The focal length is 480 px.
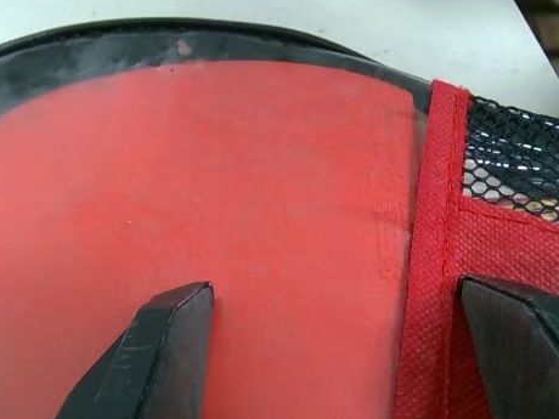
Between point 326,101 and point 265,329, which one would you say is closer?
point 265,329

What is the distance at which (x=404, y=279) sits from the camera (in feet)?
0.359

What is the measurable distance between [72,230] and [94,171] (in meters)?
0.020

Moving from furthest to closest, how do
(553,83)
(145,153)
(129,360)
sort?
(553,83), (145,153), (129,360)

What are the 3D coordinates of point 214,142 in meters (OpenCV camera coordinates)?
(-0.018, -0.019, 0.136)

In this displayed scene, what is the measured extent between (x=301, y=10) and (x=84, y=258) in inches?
6.47

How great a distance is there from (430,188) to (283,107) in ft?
0.163

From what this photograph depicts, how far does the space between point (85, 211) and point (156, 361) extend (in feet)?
0.216

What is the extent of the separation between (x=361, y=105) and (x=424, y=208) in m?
0.040

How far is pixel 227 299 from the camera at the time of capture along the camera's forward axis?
10.7 cm

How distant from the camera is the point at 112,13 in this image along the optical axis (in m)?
0.210

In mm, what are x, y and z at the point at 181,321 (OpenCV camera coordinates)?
(-16, 19, 80)

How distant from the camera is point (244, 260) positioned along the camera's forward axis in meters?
0.113

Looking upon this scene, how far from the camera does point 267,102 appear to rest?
145 mm

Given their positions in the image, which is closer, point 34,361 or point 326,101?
point 34,361

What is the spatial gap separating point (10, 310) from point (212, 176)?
0.188 ft

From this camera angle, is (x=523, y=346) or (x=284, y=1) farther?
(x=284, y=1)

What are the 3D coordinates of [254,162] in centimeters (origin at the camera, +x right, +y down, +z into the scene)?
(-0.7, -1.3, 13.1)

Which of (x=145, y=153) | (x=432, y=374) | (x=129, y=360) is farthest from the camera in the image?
(x=145, y=153)

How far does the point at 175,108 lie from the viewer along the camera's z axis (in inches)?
5.71

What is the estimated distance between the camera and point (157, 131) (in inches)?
5.48

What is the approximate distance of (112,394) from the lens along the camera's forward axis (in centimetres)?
6.3

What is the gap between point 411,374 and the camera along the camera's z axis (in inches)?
3.77
